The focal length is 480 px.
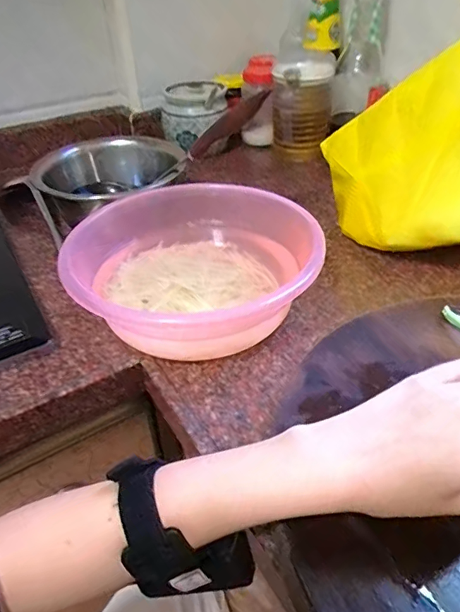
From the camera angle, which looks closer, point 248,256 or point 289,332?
point 289,332

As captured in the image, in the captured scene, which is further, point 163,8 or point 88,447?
point 163,8

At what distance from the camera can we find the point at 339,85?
79.2cm

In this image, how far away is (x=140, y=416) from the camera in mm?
497

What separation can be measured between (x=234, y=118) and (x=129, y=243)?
6.75 inches

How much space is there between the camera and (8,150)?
0.82 metres

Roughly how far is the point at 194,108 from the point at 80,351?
0.49m

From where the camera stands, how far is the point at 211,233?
1.810 ft

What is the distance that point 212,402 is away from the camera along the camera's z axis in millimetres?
398

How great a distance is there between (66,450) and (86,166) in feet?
1.31

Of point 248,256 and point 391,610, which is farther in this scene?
point 248,256

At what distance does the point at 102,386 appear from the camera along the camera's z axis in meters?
0.43

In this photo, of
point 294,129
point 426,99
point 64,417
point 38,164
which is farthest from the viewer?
point 294,129

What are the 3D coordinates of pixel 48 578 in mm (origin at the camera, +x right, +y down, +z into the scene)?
(-97, 146, 255)

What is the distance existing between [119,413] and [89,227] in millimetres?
191

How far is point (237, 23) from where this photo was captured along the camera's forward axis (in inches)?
41.44

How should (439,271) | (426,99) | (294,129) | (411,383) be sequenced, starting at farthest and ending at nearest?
(294,129), (439,271), (426,99), (411,383)

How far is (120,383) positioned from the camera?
1.430ft

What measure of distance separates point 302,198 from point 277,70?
20.1 cm

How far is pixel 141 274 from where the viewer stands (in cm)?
49.2

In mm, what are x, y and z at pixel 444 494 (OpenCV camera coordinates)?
(106, 93, 235)

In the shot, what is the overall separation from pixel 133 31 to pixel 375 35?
439 millimetres

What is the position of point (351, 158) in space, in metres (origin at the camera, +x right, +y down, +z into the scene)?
(0.142, -0.172, 0.555)
